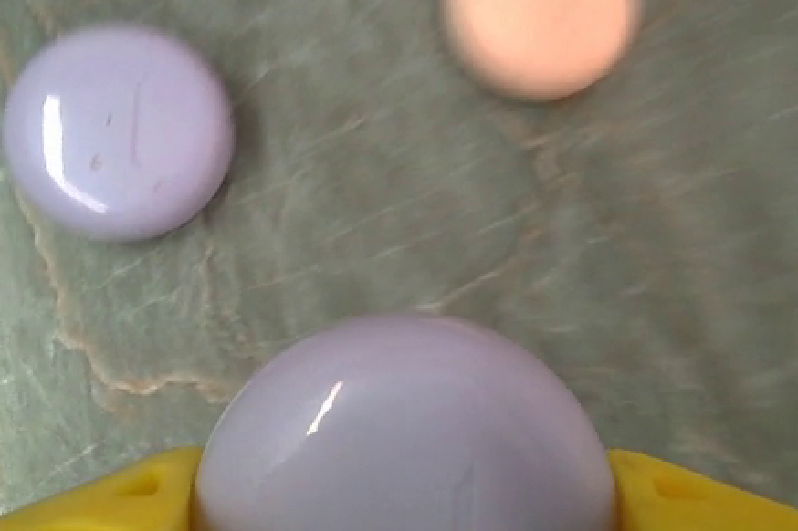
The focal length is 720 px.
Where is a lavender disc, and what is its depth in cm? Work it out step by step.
Position in the image: (117, 132)
Endpoints: (2, 132), (234, 132)
Apparent size = 234 - 2 = 232 px
True size ≈ 4.9 cm
Depth = focal length · true size / apparent size = 720 · 4.9 / 232 = 15.2 cm
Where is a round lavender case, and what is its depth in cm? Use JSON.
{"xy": [406, 493], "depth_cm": 7.5}
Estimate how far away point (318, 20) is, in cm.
18.6
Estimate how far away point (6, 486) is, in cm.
15.9
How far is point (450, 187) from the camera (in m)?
0.186
